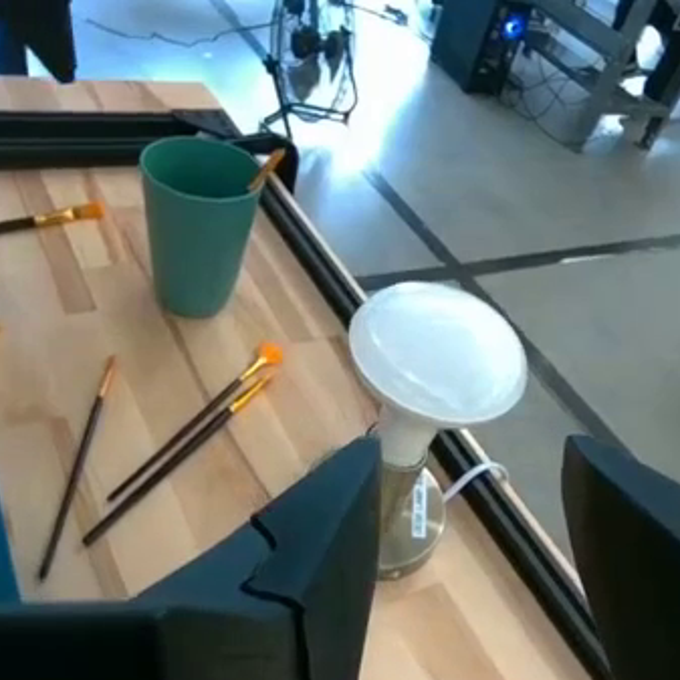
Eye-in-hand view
**Question:** Which image half, left or right, should the arm drop a lid in so it shares a side with the green cup?
**Answer:** Left.

**Question:** Swinging the camera right or left would put the green cup farther from the centre of view. Which is it?
**Answer:** Right.

